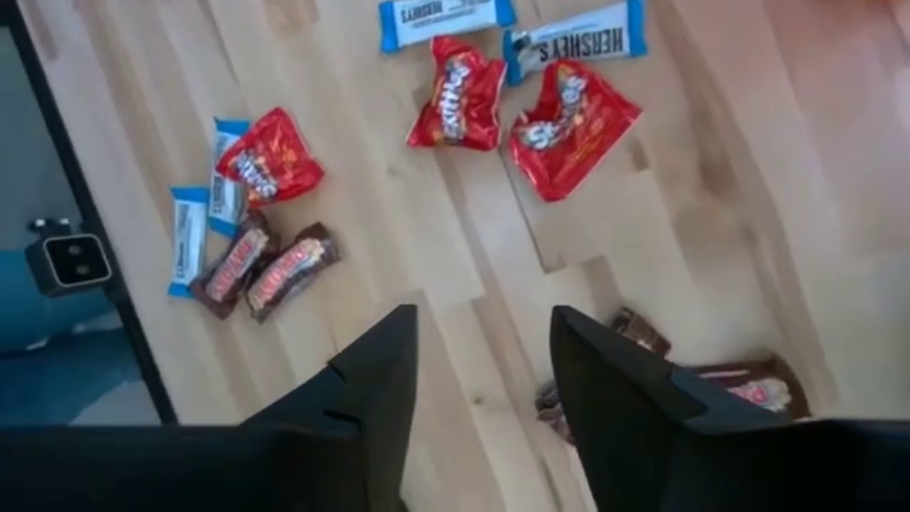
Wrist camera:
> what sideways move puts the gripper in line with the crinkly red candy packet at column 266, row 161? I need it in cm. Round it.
left by 15
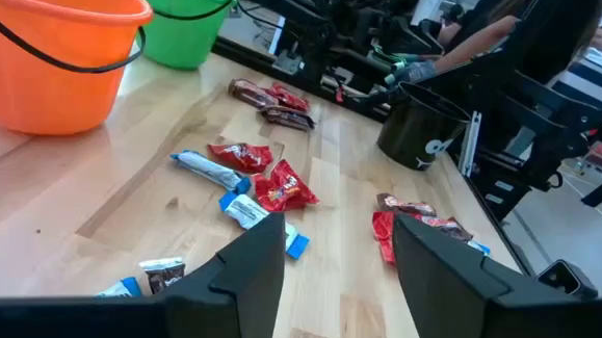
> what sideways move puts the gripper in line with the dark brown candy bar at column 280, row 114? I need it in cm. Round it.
left by 6
